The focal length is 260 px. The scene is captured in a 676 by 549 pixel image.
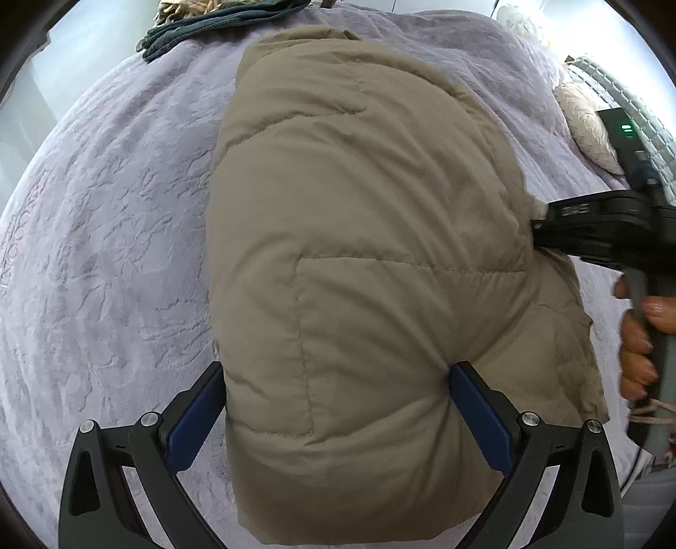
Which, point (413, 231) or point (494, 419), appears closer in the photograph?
point (494, 419)

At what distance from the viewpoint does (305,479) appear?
0.084 meters

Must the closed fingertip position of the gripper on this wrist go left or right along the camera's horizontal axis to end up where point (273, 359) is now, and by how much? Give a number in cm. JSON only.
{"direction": "left", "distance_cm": 2.3}

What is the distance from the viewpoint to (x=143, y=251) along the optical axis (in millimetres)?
171

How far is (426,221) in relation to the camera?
0.335ft

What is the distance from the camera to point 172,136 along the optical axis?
217mm

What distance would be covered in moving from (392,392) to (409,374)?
0.010 meters

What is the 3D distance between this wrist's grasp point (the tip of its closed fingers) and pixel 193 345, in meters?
0.106

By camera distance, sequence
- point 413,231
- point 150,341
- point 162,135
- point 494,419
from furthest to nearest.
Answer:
1. point 162,135
2. point 150,341
3. point 413,231
4. point 494,419

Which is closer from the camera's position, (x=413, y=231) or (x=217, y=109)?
(x=413, y=231)

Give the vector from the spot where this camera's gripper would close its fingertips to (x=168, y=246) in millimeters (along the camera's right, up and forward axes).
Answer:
(-139, 68, 46)

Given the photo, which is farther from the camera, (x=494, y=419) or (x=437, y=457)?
(x=437, y=457)

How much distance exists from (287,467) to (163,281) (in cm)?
16.1

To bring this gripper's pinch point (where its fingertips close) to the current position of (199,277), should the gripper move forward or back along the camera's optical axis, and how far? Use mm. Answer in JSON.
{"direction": "forward", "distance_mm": 44}

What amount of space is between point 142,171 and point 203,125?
0.290ft

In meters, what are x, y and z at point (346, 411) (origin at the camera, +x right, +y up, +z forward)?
(0.002, -0.045, 0.088)

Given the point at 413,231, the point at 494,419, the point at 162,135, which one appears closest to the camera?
the point at 494,419

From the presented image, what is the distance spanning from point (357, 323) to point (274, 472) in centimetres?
7.2

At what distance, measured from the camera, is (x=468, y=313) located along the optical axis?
0.373 feet

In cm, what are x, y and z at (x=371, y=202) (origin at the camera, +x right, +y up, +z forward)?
(1.1, 3.2, 9.4)

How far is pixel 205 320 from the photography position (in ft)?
0.541

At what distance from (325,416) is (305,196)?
0.080m

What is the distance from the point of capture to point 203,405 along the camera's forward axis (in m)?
0.085

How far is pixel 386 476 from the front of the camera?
3.52 inches

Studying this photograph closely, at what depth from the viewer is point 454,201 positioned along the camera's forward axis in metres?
0.112

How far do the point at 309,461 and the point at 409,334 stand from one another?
0.063m

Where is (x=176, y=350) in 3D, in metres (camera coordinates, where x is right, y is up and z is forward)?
(-0.115, -0.044, 0.154)
